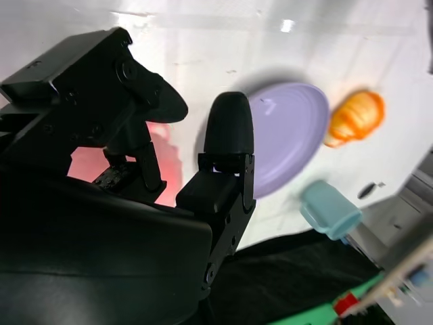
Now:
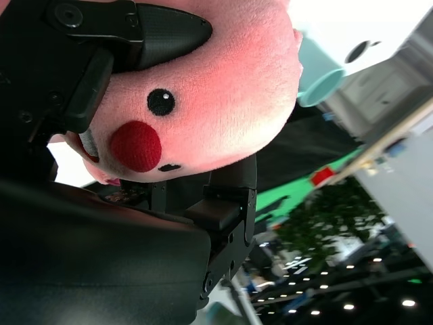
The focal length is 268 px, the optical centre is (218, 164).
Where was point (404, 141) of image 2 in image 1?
[426, 269]
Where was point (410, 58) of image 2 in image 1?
[413, 189]
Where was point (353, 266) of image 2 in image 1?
out of view
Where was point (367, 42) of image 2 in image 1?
[374, 185]
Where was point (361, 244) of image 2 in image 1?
out of view
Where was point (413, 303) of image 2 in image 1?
out of view
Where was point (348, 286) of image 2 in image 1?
out of view
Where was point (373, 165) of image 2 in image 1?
[397, 294]
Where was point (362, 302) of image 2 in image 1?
out of view
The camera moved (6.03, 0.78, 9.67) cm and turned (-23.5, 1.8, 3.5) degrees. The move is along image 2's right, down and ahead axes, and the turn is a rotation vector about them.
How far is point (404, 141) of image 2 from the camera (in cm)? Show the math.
Same point in image 1: (426, 269)
Lens distortion: small
Corrected for the turn = (426, 269) rotated by (23.5, -1.8, -3.5) degrees = (403, 142)
Disparity in x = 403 - 404 = -1 px, too small to triangulate
Depth ≈ 207.3 cm
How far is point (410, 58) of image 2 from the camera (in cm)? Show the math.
Same point in image 1: (413, 189)
Lens distortion: small
Corrected for the turn = (413, 189) rotated by (23.5, -1.8, -3.5) degrees = (409, 64)
Disparity in y = 64 - 58 = 6 px, too small to triangulate
Depth ≈ 179.3 cm
